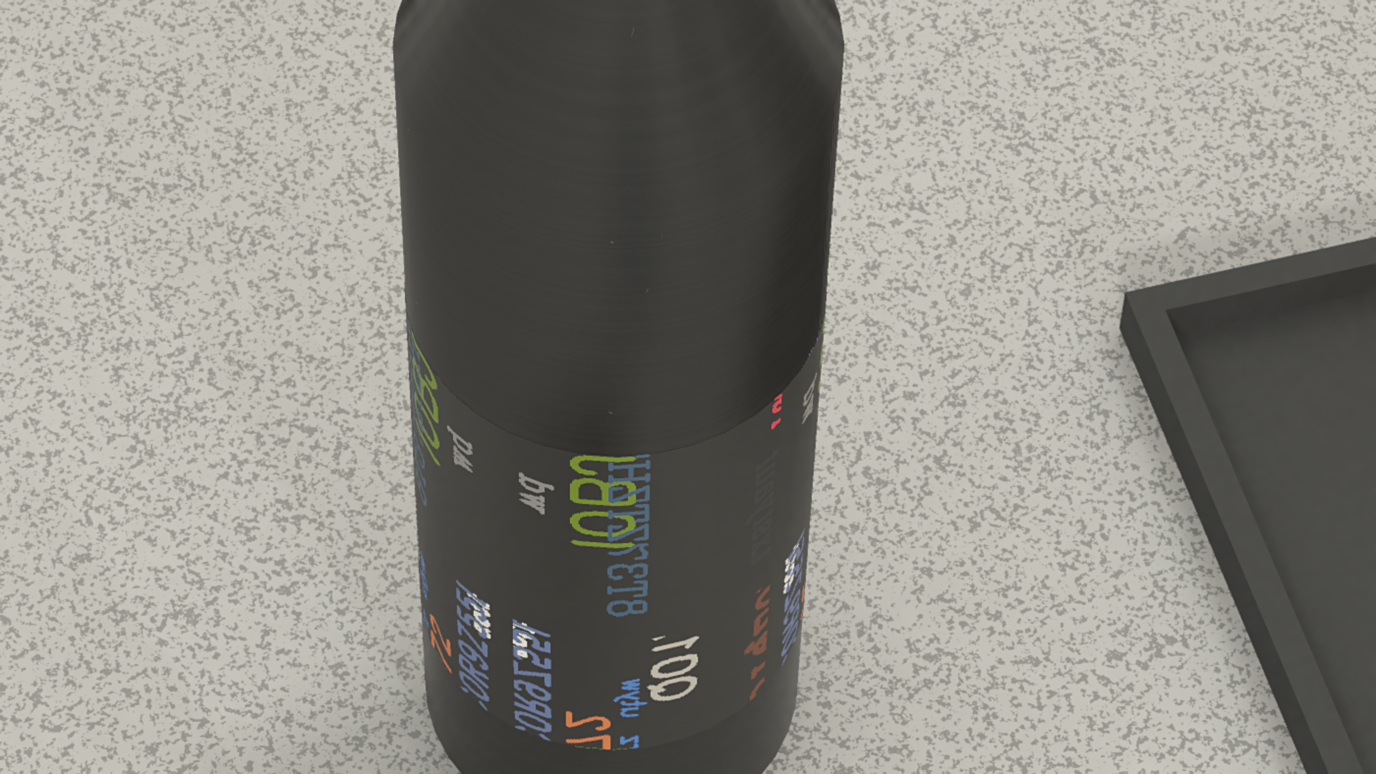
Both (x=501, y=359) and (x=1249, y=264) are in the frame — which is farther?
(x=1249, y=264)

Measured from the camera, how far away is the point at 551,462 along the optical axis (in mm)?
941

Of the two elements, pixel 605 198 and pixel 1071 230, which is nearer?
pixel 605 198

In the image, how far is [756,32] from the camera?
869 millimetres

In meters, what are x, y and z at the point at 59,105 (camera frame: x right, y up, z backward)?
(-0.161, 0.072, -1.185)

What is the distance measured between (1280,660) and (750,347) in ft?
0.70

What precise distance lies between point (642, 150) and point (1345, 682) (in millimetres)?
297

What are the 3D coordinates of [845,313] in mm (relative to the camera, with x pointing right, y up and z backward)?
(39, 18, -1151)

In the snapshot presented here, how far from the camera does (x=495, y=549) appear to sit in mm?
978

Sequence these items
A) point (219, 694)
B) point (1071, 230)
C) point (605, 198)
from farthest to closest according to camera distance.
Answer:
point (1071, 230), point (219, 694), point (605, 198)

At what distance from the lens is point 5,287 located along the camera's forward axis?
1151 mm

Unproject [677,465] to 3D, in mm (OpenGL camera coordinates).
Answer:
(-2, -16, -942)

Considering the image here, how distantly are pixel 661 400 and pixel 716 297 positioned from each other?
3.2cm

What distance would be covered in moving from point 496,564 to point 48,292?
0.21 metres

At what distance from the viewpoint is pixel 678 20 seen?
0.86 metres

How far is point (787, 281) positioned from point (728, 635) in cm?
11.9

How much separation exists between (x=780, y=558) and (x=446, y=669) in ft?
0.29

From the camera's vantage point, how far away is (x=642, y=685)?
100.9 centimetres

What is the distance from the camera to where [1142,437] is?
113.1cm

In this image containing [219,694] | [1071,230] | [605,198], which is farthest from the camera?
[1071,230]

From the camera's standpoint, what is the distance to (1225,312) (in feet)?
3.75

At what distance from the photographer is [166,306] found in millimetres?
1148
